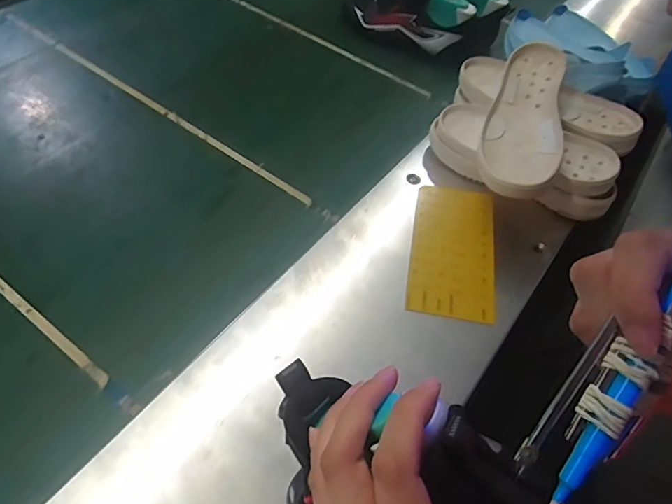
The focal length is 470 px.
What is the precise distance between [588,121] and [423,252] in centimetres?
29.0

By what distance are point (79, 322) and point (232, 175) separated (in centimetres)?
25.8

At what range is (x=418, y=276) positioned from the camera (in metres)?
0.523

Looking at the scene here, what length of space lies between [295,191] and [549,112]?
0.338 metres

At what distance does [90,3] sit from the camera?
889mm

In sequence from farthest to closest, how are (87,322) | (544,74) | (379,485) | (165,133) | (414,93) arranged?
(414,93) → (165,133) → (544,74) → (87,322) → (379,485)

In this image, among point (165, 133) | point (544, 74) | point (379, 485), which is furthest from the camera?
point (165, 133)

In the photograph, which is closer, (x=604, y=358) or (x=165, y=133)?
(x=604, y=358)

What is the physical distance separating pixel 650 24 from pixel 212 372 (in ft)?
3.329

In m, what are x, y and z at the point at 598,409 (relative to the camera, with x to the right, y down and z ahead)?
(0.099, 0.060, 0.171)

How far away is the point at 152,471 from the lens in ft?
1.308

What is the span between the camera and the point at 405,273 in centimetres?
52.6

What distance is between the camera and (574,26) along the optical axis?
78.1 cm

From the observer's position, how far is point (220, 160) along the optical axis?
2.160 feet

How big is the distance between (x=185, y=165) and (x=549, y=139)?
0.472 m

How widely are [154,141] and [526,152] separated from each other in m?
0.500

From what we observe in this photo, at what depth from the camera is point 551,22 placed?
0.795 metres

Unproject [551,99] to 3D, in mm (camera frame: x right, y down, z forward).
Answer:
(276, -195, 589)

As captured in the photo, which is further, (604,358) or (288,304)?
(288,304)

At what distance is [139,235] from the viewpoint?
2.008ft

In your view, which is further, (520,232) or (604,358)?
(520,232)

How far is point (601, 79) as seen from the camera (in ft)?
1.995

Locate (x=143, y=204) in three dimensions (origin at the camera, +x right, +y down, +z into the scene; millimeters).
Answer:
(-252, -62, 632)
